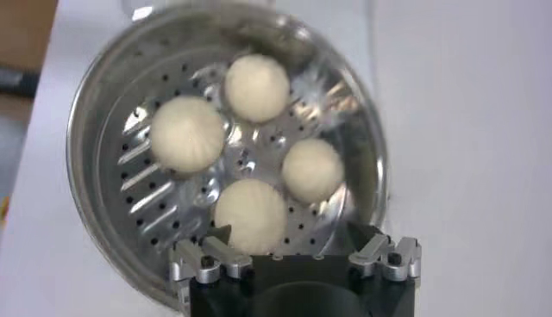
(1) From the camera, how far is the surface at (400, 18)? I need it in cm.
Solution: 58.5
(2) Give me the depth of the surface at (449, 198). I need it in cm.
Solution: 47.5
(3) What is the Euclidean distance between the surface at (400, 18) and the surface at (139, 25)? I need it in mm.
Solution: 541
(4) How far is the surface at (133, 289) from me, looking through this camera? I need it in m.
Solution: 0.380
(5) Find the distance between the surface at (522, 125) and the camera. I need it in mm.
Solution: 450
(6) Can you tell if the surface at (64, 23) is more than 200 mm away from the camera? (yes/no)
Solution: Yes.
